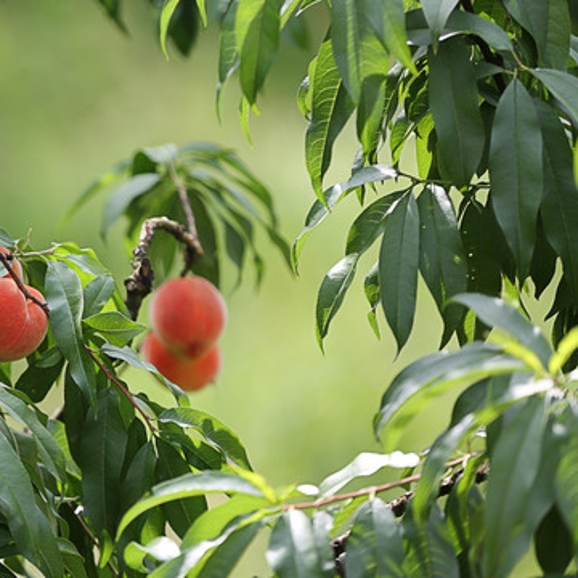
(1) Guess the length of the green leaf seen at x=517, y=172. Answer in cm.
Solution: That's around 13.5 centimetres.
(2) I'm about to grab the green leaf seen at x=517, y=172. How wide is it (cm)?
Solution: The green leaf seen at x=517, y=172: about 3.5 centimetres.
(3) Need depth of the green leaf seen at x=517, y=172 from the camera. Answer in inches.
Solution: I'd estimate 47.0 inches.
